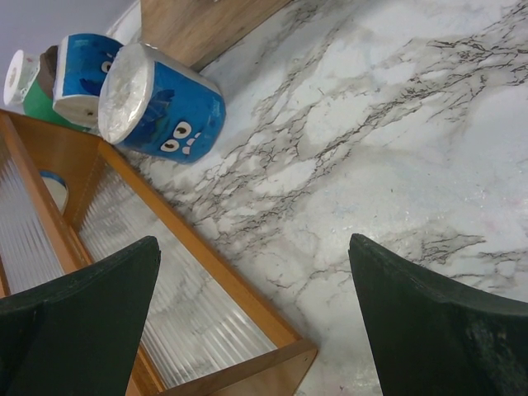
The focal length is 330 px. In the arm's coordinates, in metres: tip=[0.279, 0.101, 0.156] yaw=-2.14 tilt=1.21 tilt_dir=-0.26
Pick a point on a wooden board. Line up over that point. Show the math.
Wooden board: at (193, 30)
Where the gripper would land: (372, 254)
Gap right in the picture ≈ -0.209 m
Gap up in the picture ≈ 0.306 m
Picture right, in the arm's axes = (cos(yaw), sin(yaw)) = (cos(-2.14), sin(-2.14)) = (-0.539, -0.842)
Picture up, in the arm's axes = (-sin(yaw), cos(yaw)) = (0.842, -0.539)
Move = gap right × picture right + gap up × picture up = -0.209 × (-0.539, -0.842) + 0.306 × (0.842, -0.539) = (0.370, 0.011) m
Target = tip + move = (0.279, 0.101) + (0.370, 0.011) = (0.649, 0.112) m
Distance to move = √(0.370² + 0.011²) = 0.370 m
Lined up to begin with (within 0.02 m)? 0.370 ≥ 0.02, so no
